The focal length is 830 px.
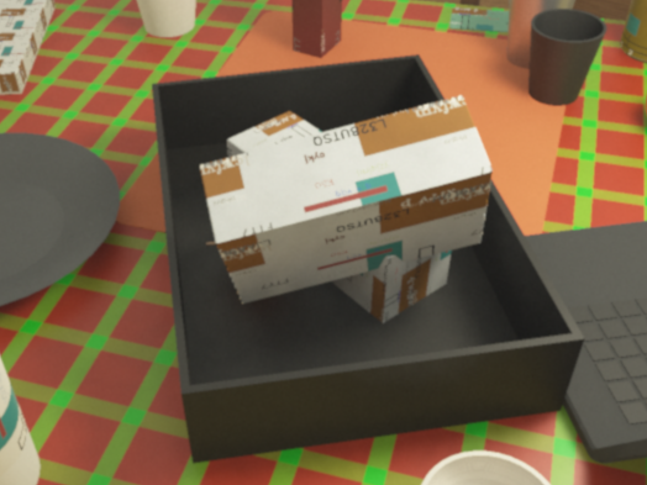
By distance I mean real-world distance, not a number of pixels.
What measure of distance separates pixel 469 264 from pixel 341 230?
0.606 feet

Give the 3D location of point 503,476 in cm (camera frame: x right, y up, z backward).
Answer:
(11.4, -15.0, -53.5)

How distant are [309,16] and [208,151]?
22.4 centimetres

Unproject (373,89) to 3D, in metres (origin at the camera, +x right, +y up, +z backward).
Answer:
(0.048, 0.150, -0.837)

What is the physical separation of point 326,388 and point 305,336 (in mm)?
115

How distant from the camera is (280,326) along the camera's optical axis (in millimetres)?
650

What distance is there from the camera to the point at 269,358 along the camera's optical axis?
0.62m

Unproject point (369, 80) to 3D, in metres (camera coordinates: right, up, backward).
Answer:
(0.044, 0.158, -0.829)

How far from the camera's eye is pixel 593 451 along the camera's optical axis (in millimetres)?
558

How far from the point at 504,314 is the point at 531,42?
341 millimetres

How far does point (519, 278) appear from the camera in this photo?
2.060 feet

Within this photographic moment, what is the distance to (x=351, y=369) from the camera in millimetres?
524

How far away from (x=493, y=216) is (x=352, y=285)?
0.400 feet

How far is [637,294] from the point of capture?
66.9cm

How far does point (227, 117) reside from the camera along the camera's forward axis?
32.38 inches

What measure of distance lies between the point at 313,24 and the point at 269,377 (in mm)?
546

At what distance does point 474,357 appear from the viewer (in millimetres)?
538

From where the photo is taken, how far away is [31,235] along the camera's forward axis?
731 mm
